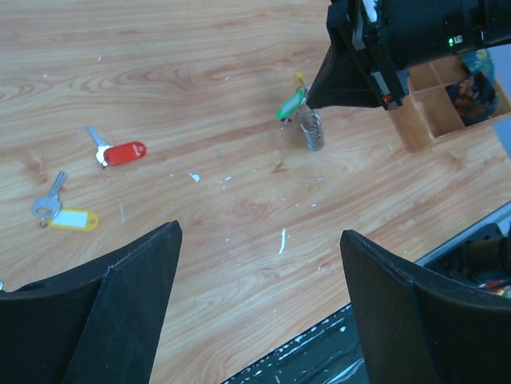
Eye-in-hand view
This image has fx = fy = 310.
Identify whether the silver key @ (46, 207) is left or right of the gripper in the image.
left
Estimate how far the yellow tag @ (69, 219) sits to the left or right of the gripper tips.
left by 20.2 cm
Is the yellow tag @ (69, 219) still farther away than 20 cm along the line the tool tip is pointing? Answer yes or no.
no
